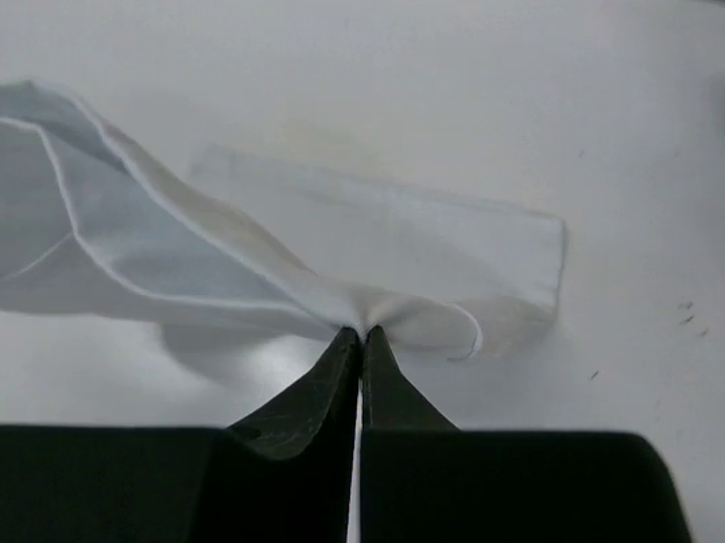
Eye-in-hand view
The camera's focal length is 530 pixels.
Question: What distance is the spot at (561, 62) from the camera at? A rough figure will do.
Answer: 46 cm

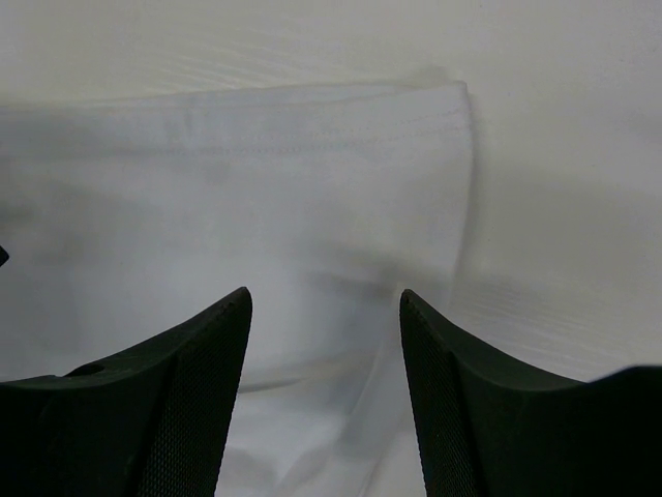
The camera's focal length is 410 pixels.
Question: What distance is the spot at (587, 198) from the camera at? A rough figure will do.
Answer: 19 cm

